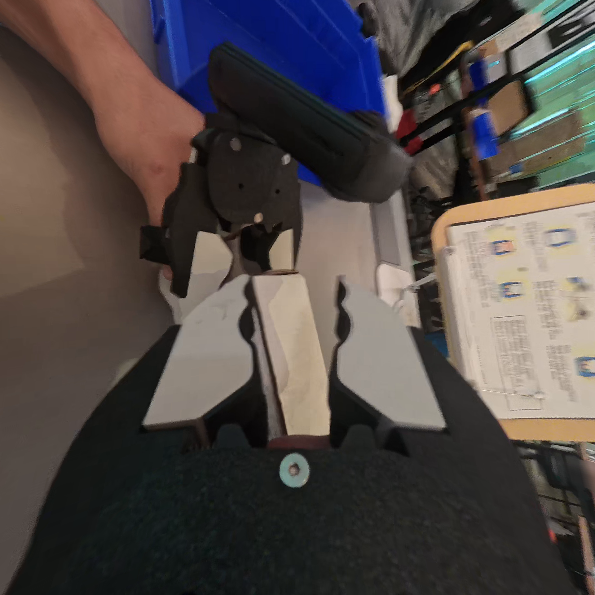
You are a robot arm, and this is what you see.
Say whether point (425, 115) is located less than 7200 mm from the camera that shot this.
yes
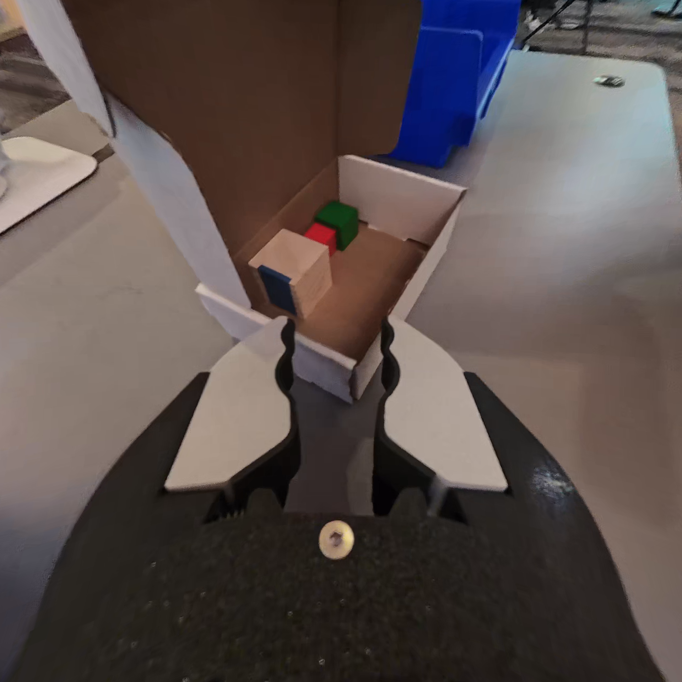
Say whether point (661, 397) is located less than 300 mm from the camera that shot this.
yes
